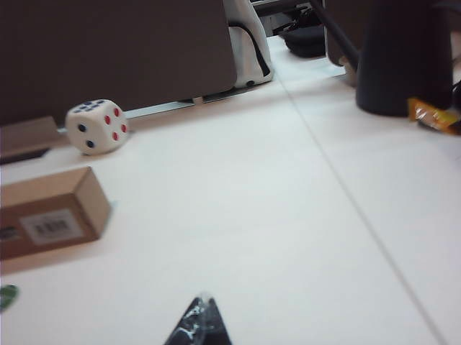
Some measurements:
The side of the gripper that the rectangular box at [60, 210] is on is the left.
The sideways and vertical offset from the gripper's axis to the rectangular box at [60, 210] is 18.8cm left and 14.5cm down.
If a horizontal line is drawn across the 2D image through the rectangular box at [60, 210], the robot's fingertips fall below it.
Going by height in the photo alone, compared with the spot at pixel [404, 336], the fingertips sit higher.
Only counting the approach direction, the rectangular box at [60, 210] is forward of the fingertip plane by 22.1cm.
